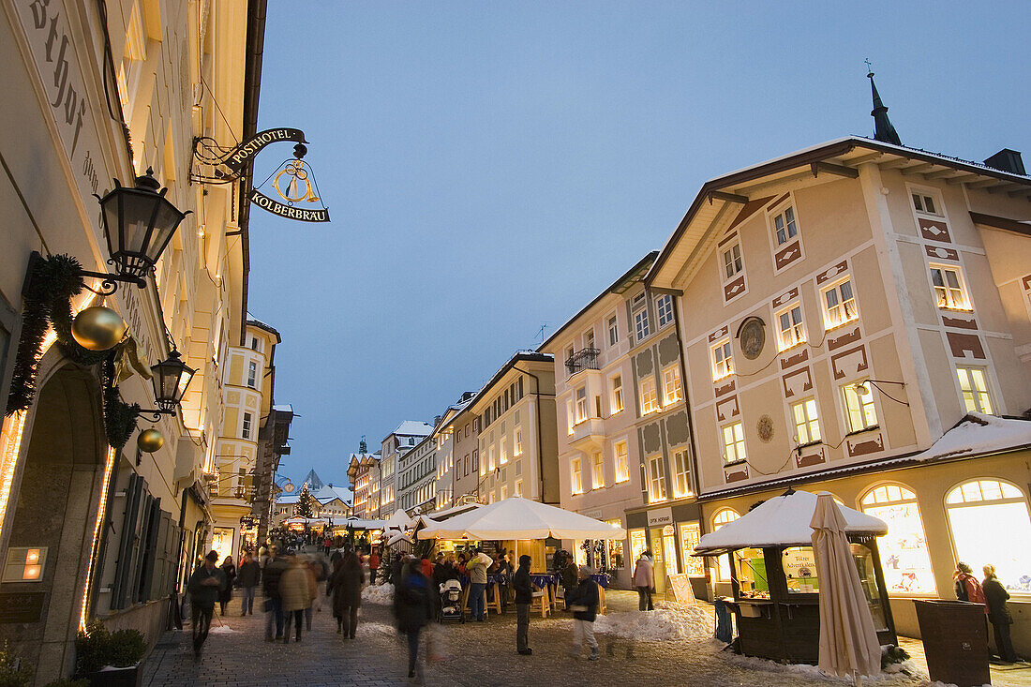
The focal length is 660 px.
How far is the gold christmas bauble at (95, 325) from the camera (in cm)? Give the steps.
Edges: (71, 328), (126, 328)
Real span ≈ 32.8 cm
Span in the image = 126 - 71 = 55 px
Depth = focal length × real span / span in the image = 660 × 32.8 / 55 = 393.6 cm
